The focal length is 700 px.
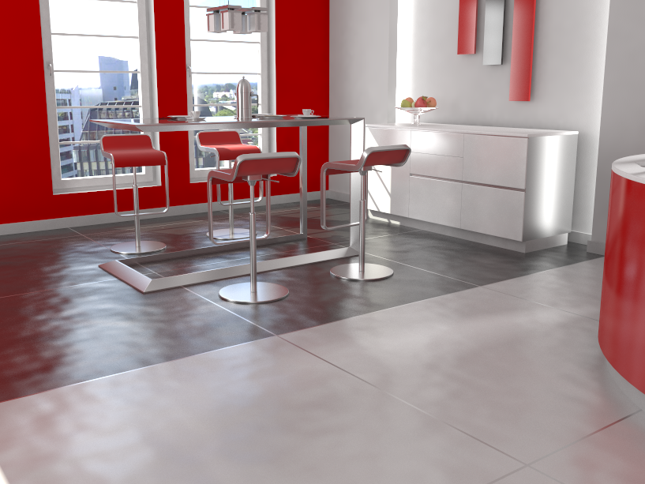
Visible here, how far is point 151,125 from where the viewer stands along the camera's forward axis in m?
4.02

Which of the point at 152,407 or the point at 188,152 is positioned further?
the point at 188,152

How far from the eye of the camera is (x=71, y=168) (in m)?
6.19

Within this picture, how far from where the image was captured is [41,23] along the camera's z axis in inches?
229

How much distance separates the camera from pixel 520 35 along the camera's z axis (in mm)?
5688

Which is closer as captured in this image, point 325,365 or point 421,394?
point 421,394

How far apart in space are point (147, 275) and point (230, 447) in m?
2.39

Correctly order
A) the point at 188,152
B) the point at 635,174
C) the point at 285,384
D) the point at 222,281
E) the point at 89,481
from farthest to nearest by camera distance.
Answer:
1. the point at 188,152
2. the point at 222,281
3. the point at 285,384
4. the point at 635,174
5. the point at 89,481

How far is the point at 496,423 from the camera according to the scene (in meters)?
2.59

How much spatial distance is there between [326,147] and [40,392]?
17.3 ft

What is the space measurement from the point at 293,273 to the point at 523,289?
4.79 feet

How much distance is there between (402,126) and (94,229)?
2819 millimetres

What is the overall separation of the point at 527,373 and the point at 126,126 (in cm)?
264

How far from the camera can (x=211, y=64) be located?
22.4 ft

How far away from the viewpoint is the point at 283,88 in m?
7.22

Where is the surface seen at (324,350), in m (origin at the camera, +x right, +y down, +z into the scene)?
(0.01, 0.51, 3.28)

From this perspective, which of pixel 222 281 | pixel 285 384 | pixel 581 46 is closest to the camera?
pixel 285 384

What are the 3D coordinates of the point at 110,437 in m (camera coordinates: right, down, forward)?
(-0.74, 0.69, 2.46)

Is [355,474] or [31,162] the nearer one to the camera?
[355,474]

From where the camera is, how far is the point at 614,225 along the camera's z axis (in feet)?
9.44

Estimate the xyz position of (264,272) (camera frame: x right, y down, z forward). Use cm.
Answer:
(-39, 20, 467)

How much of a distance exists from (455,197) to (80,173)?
10.9 ft

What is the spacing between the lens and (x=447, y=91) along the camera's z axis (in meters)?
6.48
